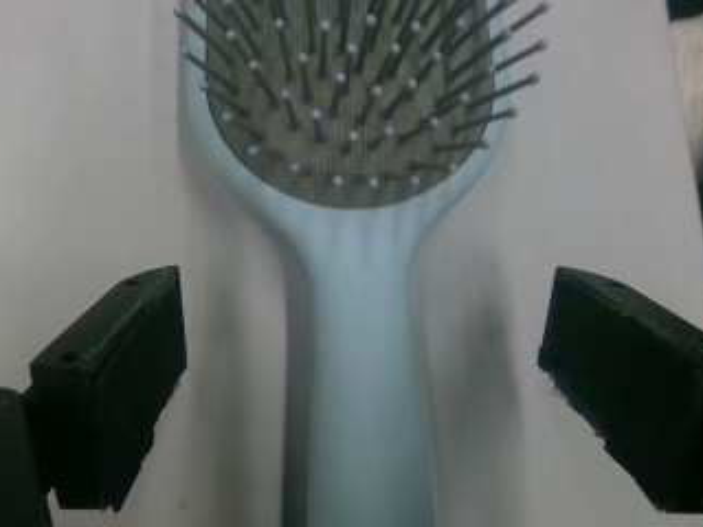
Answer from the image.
The picture puts the spot at pixel (x=657, y=490) at a depth of 7.1 centimeters.
The segment joining the spot at pixel (x=348, y=117) and the spot at pixel (x=550, y=260) has a length of 6.5 centimeters.
Judging by eye, the spot at pixel (x=348, y=117) is 9.0 centimeters from the camera.
Relative to the camera, the spot at pixel (x=288, y=427) sits at a depth of 11.1 centimeters.
In this image, the depth of the spot at pixel (x=71, y=216) is roughly 11.2 centimeters.
From the viewpoint of this photo, the spot at pixel (x=550, y=260) is 12.2 centimeters away.
The spot at pixel (x=216, y=503) appears at a camera distance of 10.7 centimeters.
